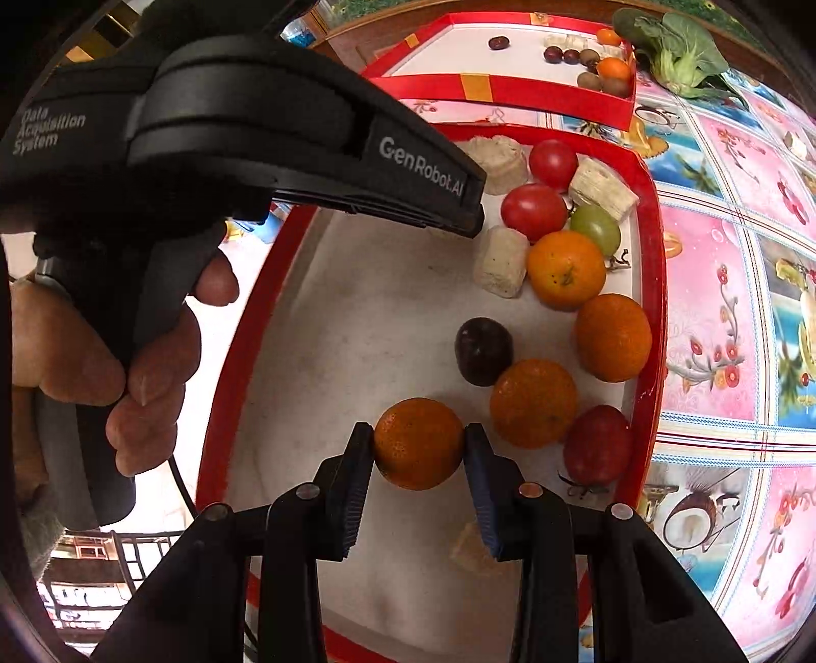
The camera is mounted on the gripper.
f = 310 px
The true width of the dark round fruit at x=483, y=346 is 2.4 cm.
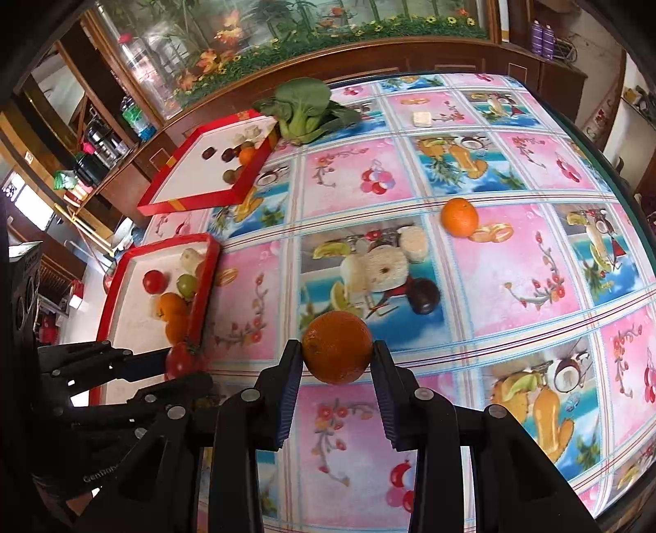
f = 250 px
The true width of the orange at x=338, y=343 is 3.3 cm.
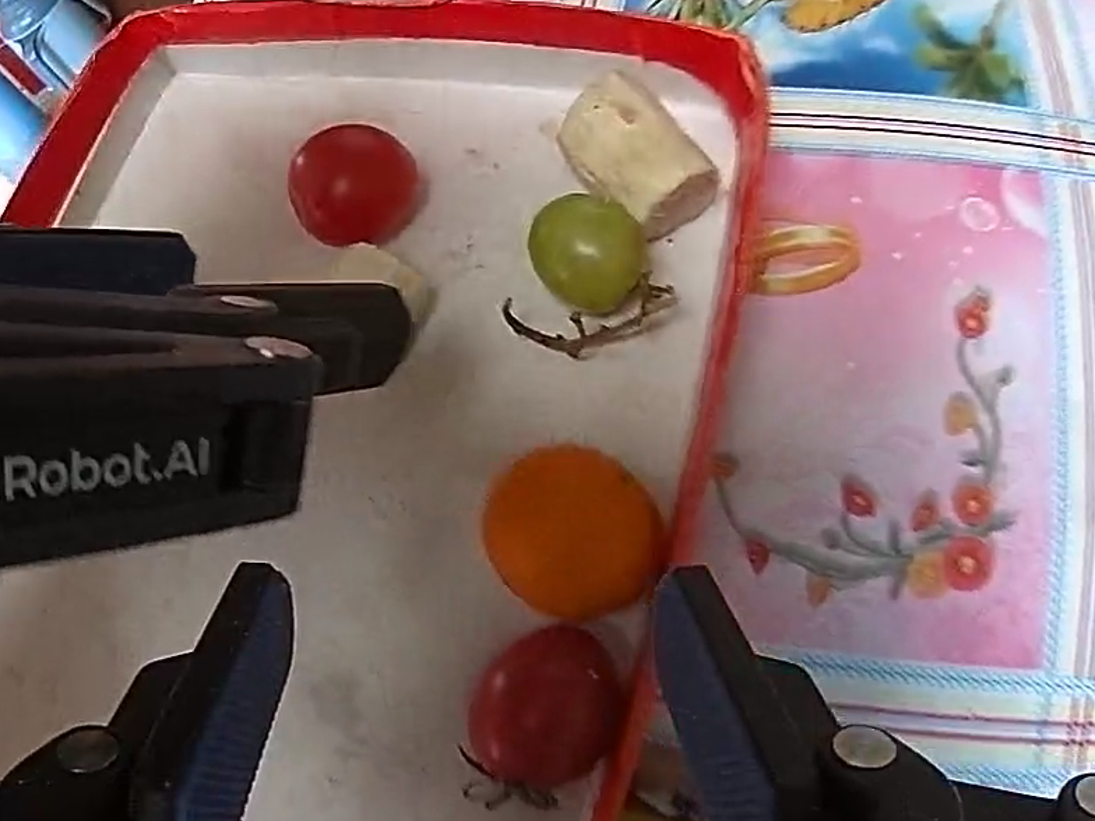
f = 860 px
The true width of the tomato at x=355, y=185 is 3.3 cm.
